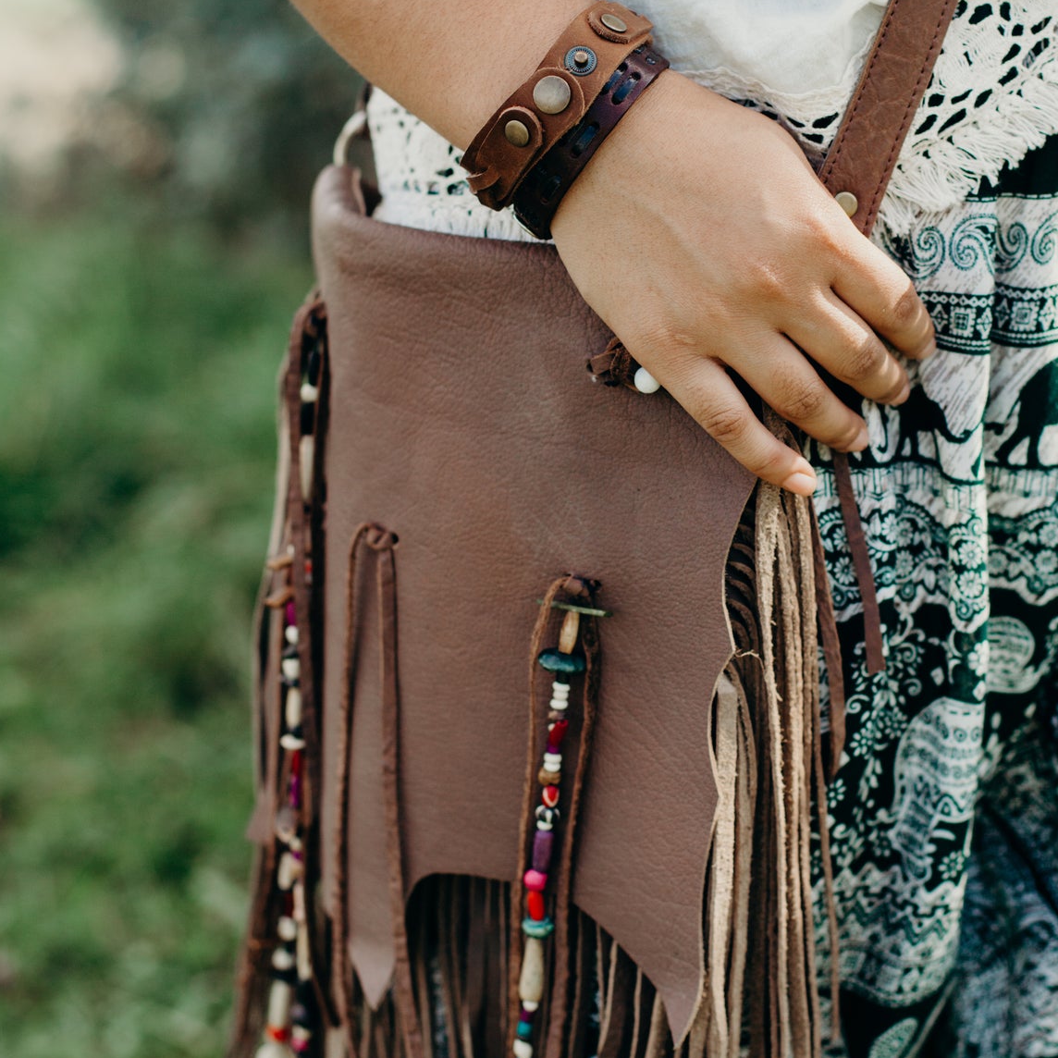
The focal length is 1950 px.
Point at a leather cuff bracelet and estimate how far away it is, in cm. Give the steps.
Location: (551, 99)
Endpoints: (473, 194), (629, 10)
Apparent size = √((629 − 473)² + (194 − 10)²) = 241 px
Real size ≈ 6.3 cm
Depth = focal length × real size ÷ apparent size = 1950 × 6.3 ÷ 241 = 51.0 cm
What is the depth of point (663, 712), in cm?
54.3
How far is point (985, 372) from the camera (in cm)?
54.3
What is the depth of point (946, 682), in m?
0.570
